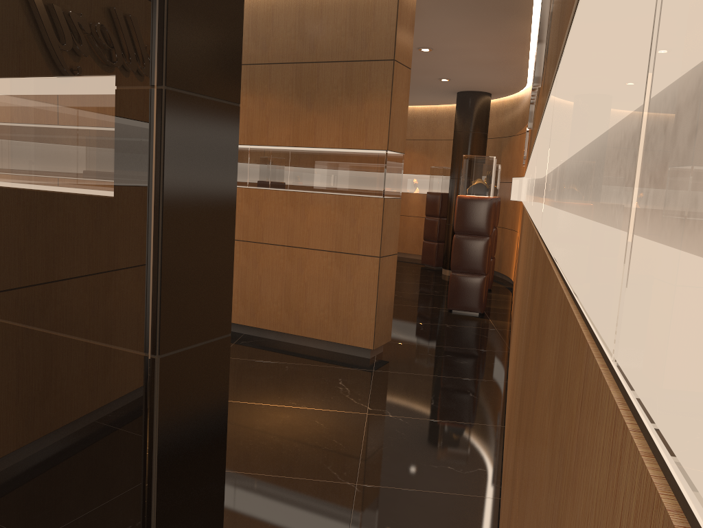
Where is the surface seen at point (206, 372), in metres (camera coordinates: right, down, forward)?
(-0.54, 0.41, 2.28)

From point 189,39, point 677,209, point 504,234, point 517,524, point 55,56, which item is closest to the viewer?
point 677,209

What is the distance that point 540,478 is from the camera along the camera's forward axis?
0.72 m

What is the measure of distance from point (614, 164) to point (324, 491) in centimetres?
295

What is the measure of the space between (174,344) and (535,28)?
5986mm

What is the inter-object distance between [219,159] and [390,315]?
3.70 meters

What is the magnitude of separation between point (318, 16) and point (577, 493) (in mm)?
5490

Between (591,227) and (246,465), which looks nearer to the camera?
(591,227)

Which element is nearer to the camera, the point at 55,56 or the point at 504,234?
the point at 55,56

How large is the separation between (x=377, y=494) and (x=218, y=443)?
41.5 inches

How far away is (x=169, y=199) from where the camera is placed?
1998mm

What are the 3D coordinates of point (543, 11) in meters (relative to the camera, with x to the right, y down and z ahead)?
(0.73, -0.96, 2.32)

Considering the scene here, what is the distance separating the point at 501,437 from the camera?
391 centimetres

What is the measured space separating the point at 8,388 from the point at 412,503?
6.95 ft

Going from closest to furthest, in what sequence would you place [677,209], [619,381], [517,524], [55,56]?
[677,209] < [619,381] < [517,524] < [55,56]

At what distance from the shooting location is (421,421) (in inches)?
161

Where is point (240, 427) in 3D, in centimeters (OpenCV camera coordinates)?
(-69, 102, 379)

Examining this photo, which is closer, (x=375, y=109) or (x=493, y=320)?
(x=375, y=109)

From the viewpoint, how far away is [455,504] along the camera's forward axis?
3034 mm

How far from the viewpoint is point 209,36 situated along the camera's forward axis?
2081 millimetres

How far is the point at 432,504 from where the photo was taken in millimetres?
3019

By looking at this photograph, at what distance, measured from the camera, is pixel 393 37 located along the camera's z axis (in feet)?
16.7

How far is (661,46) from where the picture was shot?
306 mm
